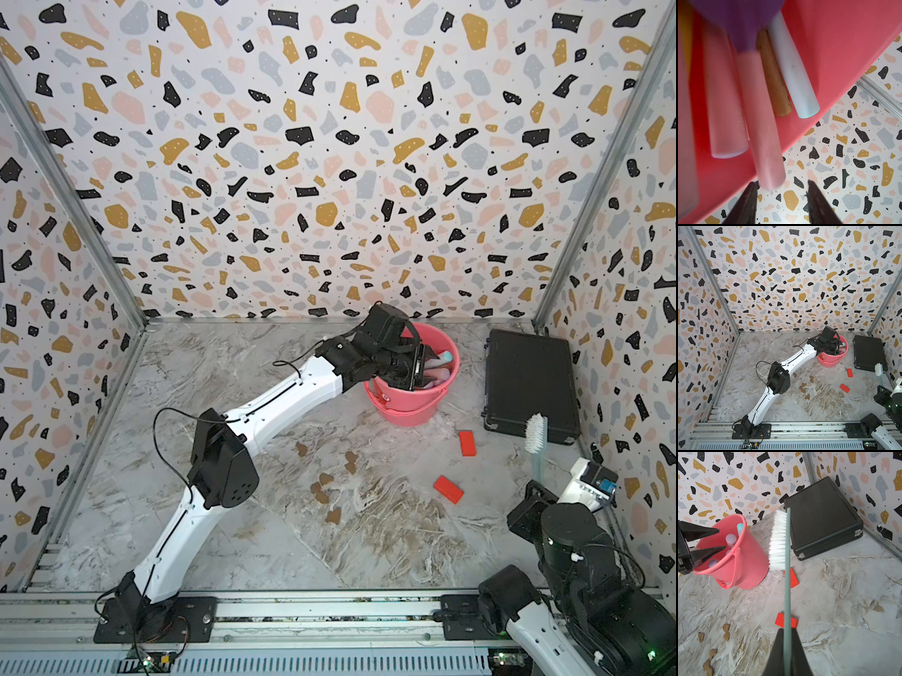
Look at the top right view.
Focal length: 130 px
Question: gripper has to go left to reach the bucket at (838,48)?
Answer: no

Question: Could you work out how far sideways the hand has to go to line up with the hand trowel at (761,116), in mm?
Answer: Looks like 15 millimetres left.

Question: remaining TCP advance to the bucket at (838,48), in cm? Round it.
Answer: Around 8 centimetres to go.

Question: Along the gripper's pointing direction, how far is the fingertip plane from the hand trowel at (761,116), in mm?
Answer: The hand trowel at (761,116) is 14 millimetres ahead.

